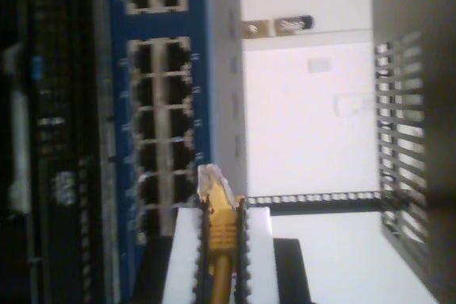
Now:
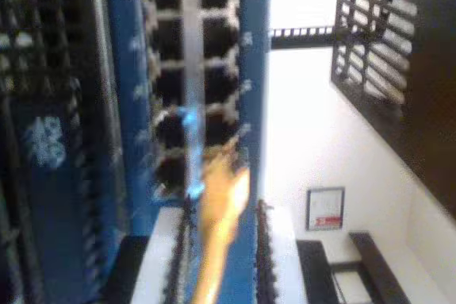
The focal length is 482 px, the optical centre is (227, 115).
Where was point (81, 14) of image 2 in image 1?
[90, 105]
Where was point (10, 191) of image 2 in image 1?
[37, 224]
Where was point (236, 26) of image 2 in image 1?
[190, 114]
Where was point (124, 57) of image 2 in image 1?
[119, 136]
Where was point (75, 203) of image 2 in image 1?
[78, 236]
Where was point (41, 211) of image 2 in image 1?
[55, 241]
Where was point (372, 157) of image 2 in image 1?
out of view
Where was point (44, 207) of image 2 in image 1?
[57, 238]
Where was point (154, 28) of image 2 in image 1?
[138, 117]
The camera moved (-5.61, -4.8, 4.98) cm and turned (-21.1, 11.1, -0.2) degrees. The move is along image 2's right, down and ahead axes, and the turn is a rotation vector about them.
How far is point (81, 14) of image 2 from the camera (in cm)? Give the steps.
Same point in image 1: (90, 105)
Lens distortion: small
Without the rotation = (90, 105) rotated by (21.1, -11.1, 0.2) degrees = (-36, -93)
Parallax in x = -36 − 81 = -117 px
Pixels from centre = -36 − 227 = -263 px
Depth = (focal length × move right − pixels from centre × move ahead) / parallax = (482 × (-5.61) − (-263) × 4.98) / (-117) = (-2704.02 − (-1309.74)) / (-117) = -1394.28 / (-117) = 11.9 cm
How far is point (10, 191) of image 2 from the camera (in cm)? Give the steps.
Same point in image 1: (37, 224)
Lens distortion: small
Without the rotation = (37, 224) rotated by (21.1, -11.1, 0.2) degrees = (-78, 45)
Parallax in y = 45 − 191 = -146 px
Pixels from centre = 45 − 115 = -70 px
Depth = (focal length × move down − pixels from centre × move ahead) / parallax = (482 × (-4.8) − (-70) × 4.98) / (-146) = (-2313.6 − (-348.6)) / (-146) = -1965 / (-146) = 13.5 cm
